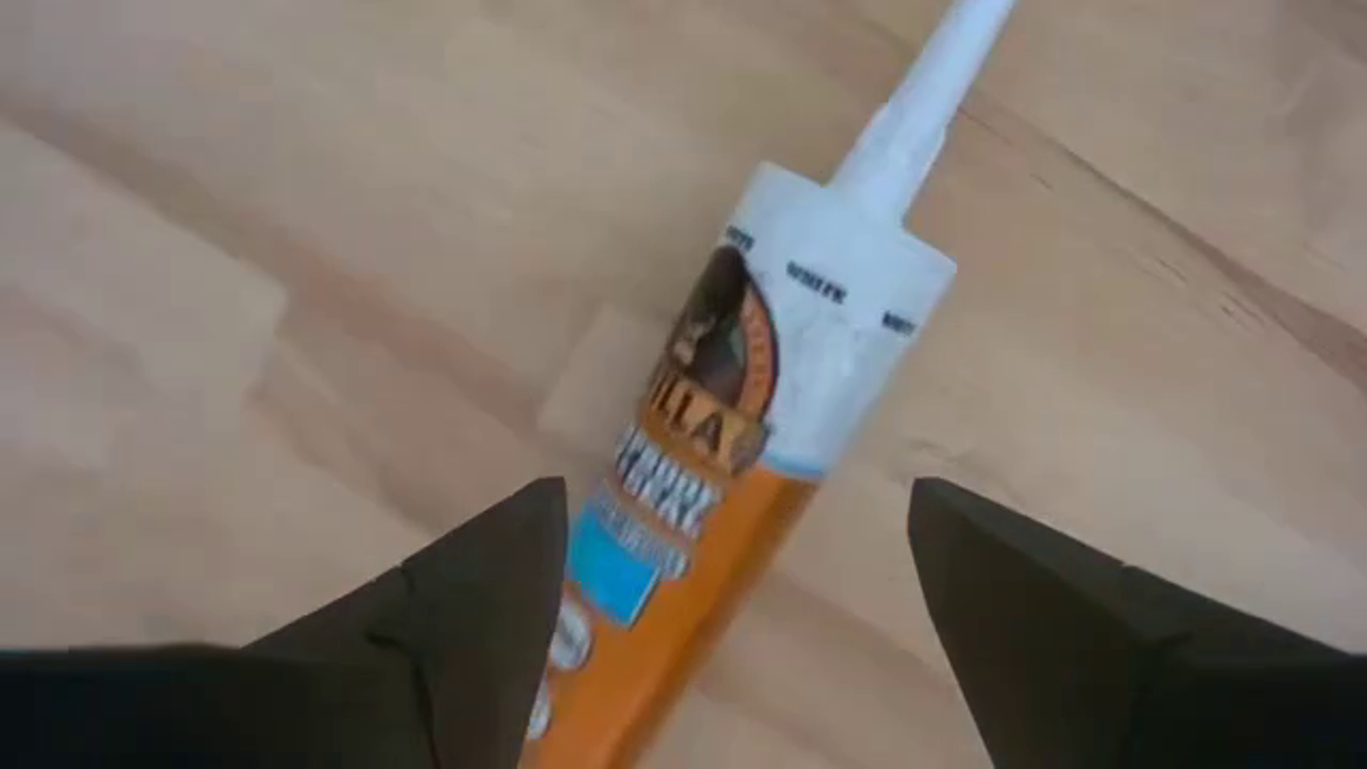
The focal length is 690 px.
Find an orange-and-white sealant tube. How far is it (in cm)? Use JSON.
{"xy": [819, 289], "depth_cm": 12.7}
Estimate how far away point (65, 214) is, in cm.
19.6
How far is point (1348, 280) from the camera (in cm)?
16.0
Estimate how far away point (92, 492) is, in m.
0.223
